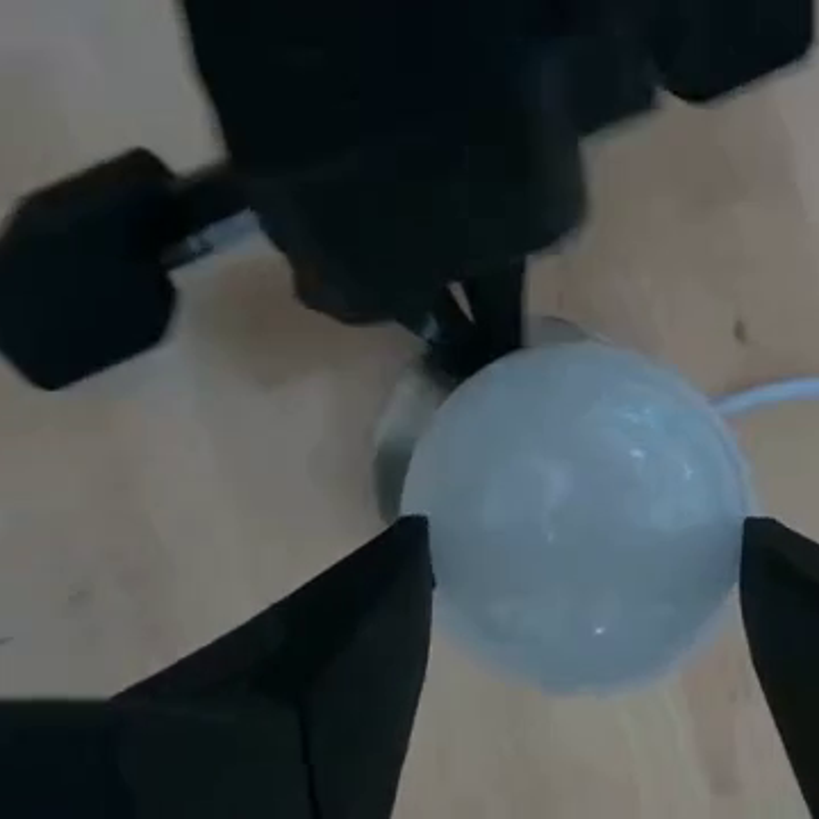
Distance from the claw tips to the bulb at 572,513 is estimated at 0.5 cm.
